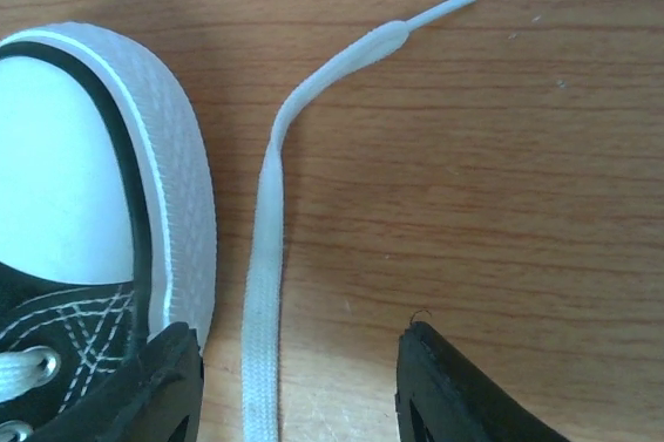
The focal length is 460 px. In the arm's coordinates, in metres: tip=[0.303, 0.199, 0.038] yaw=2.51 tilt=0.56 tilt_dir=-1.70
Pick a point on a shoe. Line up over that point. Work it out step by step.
Shoe: pixel (66, 231)
Spot straight below the gripper: (329, 314)
Gap right in the picture ≈ -0.048 m
Gap up in the picture ≈ 0.023 m
Picture right, in the arm's axes = (cos(yaw), sin(yaw)) = (cos(2.51), sin(2.51)) = (-0.807, 0.590)
Picture up, in the arm's axes = (-sin(yaw), cos(yaw)) = (-0.590, -0.807)
Move = gap right * picture right + gap up * picture up = -0.048 * (-0.807, 0.590) + 0.023 * (-0.590, -0.807) = (0.025, -0.047) m
Goal = tip + move = (0.303, 0.199) + (0.025, -0.047) = (0.328, 0.152) m
Length of the move = sqrt(0.025^2 + (-0.047)^2) = 0.053 m
Already lined up (within 0.02 m)? 0.053 >= 0.02, so no
